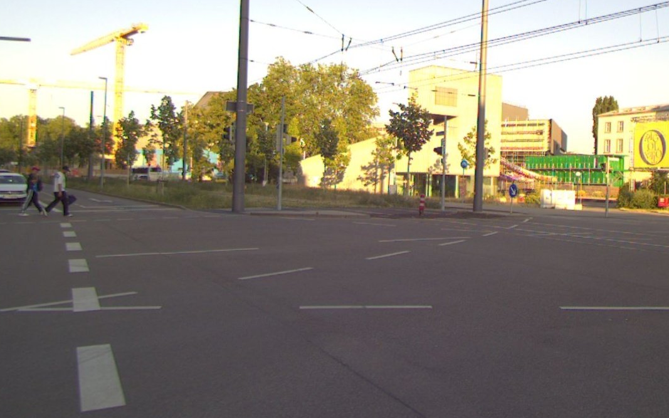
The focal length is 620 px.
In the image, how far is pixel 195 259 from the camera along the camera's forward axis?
1041 cm

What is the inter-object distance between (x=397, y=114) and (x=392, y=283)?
92.0ft

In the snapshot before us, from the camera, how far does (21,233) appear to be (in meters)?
14.6

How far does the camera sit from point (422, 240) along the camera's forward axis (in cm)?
1341

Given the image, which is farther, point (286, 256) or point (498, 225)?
point (498, 225)

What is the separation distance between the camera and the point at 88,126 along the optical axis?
64807 millimetres

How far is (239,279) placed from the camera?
8.65m

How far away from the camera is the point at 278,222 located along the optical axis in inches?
692

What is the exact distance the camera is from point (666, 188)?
5687cm

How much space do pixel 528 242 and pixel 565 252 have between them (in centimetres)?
166

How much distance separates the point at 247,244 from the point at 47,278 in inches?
189

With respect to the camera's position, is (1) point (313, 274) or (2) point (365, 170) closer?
(1) point (313, 274)

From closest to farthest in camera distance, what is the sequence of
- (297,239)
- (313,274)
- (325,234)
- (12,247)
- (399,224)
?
(313,274) → (12,247) → (297,239) → (325,234) → (399,224)

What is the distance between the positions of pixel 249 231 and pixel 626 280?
30.1 ft

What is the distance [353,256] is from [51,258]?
489cm

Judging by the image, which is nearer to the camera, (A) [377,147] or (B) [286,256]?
(B) [286,256]

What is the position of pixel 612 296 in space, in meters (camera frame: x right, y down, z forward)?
(3.51, 1.06, 7.53)

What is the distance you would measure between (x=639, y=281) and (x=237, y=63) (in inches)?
749

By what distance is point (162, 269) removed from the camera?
30.6 ft

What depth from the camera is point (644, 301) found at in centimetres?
726

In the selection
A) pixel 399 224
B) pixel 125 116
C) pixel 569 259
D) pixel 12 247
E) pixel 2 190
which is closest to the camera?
pixel 569 259

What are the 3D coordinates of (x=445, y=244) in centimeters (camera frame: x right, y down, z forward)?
(238, 71, 1302)

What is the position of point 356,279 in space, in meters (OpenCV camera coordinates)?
(0.32, 0.93, 8.69)
